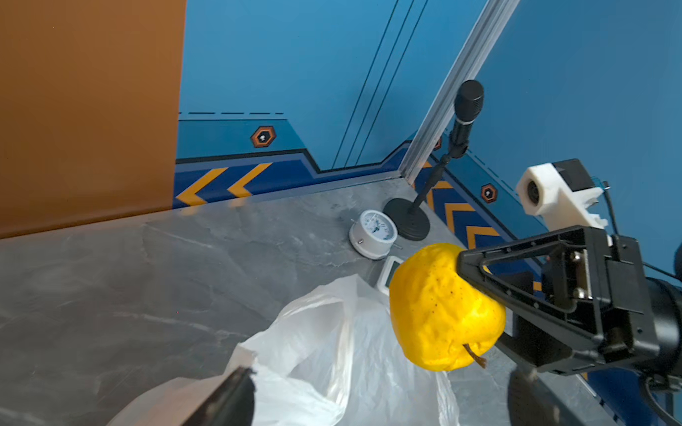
In camera coordinates, the point at 324,93 has a depth of 23.7 in.
The range from the camera to the point at 598,96 is 22.2 in.
The camera is separated from the point at 592,1 by 21.3 in.
A string stretched from the point at 592,1 to the point at 598,96 would measure 6.4 in.
The estimated depth of the point at 483,195 from the camera is 31.0 in.
Of the point at 662,45 and the point at 484,331, the camera is closer to the point at 484,331.
